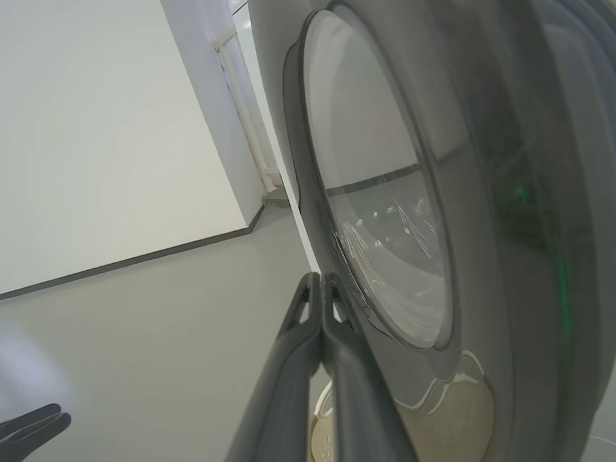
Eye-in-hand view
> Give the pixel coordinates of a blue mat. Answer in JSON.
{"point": null}
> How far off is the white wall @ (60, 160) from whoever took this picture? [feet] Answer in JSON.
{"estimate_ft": 4.8}
